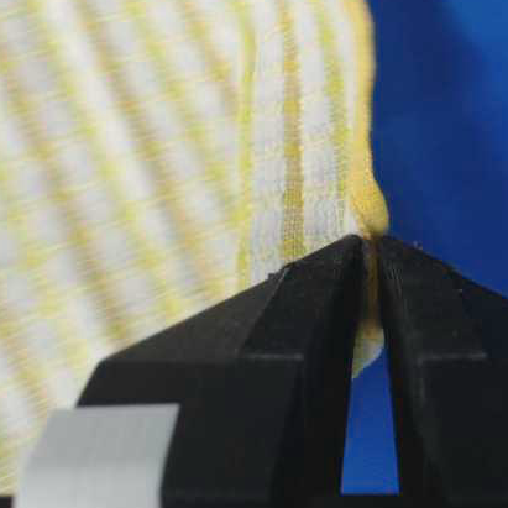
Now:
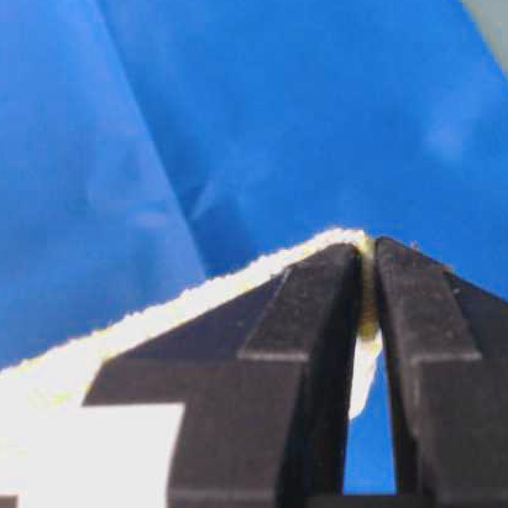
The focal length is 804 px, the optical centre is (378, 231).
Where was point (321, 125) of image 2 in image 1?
out of view
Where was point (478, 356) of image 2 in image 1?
on the gripper
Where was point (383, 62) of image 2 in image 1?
out of view
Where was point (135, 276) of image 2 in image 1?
out of view
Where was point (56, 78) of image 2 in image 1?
out of view
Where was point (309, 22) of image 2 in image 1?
out of view
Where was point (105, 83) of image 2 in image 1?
out of view
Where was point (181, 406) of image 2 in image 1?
on the gripper
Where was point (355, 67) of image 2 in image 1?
out of view
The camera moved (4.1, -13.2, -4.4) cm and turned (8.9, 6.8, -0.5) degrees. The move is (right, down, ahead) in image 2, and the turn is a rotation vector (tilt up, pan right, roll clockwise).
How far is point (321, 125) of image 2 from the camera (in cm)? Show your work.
In image 1: out of view, so can't triangulate
Estimated depth ≈ 33.6 cm
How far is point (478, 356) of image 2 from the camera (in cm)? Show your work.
In image 1: it moves with the camera, so can't triangulate
Estimated depth ≈ 8.7 cm
